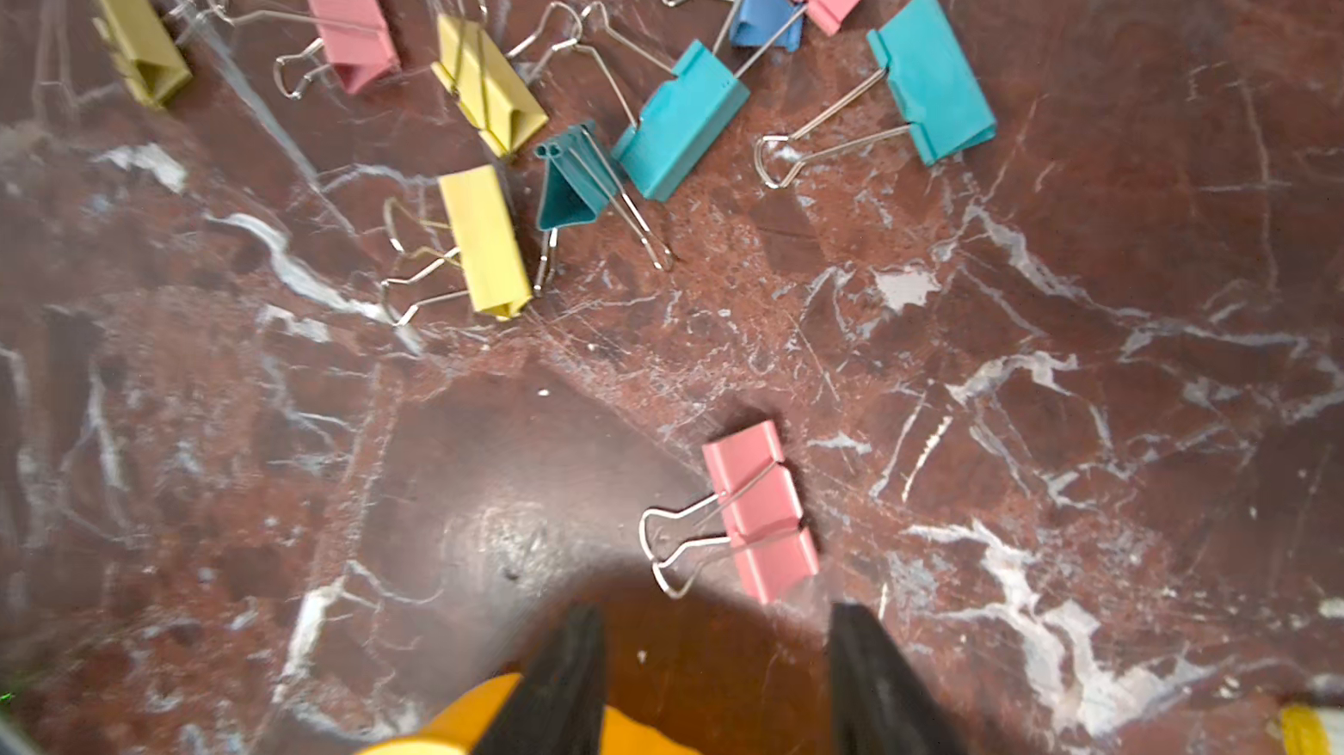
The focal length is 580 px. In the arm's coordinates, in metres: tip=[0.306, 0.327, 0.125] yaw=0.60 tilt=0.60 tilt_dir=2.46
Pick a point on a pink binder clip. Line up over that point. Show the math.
Pink binder clip: pixel (770, 541)
Going straight down, the gripper lands at: (780, 485)
Gap right in the image ≈ -0.003 m
Gap up in the image ≈ -0.019 m
Image right, in the arm's axes = (cos(yaw), sin(yaw)) = (cos(0.60), sin(0.60)) = (0.825, 0.565)
Image up, in the arm's axes = (-sin(yaw), cos(yaw)) = (-0.565, 0.825)
Move = gap right * image right + gap up * image up = -0.003 * (0.825, 0.565) + (-0.019) * (-0.565, 0.825) = (0.008, -0.017) m
New position = tip + move = (0.306, 0.327) + (0.008, -0.017) = (0.314, 0.310) m
Distance to move = sqrt(0.008^2 + (-0.017)^2) = 0.019 m
Lined up before moving (within 0.02 m)? 0.019 < 0.02, so yes
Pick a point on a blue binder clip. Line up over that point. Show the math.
Blue binder clip: pixel (942, 104)
Going straight down, the gripper lands at: (780, 485)
Gap right in the image ≈ 0.058 m
Gap up in the image ≈ 0.124 m
Image right, in the arm's axes = (cos(yaw), sin(yaw)) = (cos(0.60), sin(0.60)) = (0.825, 0.565)
Image up, in the arm's axes = (-sin(yaw), cos(yaw)) = (-0.565, 0.825)
Move = gap right * image right + gap up * image up = 0.058 * (0.825, 0.565) + 0.124 * (-0.565, 0.825) = (-0.022, 0.135) m
New position = tip + move = (0.306, 0.327) + (-0.022, 0.135) = (0.284, 0.462) m
Distance to move = sqrt((-0.022)^2 + 0.135^2) = 0.137 m
Lined up before moving (within 0.02 m)? 0.137 >= 0.02, so no
